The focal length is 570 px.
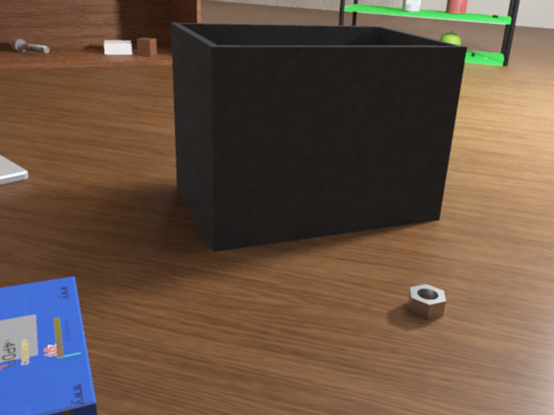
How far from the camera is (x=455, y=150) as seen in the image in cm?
102.3

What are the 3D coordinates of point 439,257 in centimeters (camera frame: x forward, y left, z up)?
(63.9, -18.5, -5.7)

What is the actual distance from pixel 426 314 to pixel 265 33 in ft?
1.417

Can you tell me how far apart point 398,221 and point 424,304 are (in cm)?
20.4

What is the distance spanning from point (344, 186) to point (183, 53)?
24.2cm

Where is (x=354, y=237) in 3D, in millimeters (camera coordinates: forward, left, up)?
(679, -92, -36)

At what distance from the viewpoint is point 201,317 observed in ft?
1.705

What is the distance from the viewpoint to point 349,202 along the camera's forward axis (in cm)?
67.3

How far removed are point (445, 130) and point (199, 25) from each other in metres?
0.332

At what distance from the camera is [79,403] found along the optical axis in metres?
0.208

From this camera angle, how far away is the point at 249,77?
0.572 m

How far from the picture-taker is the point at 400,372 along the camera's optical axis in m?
0.455

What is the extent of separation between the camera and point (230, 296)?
1.812 ft

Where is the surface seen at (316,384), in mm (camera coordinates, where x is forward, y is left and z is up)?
(441, -31, -137)

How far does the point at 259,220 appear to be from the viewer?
640 millimetres

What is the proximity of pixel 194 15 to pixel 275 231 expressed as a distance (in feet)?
4.023

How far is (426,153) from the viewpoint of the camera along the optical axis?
685 millimetres

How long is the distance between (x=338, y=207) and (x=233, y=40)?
0.262 metres
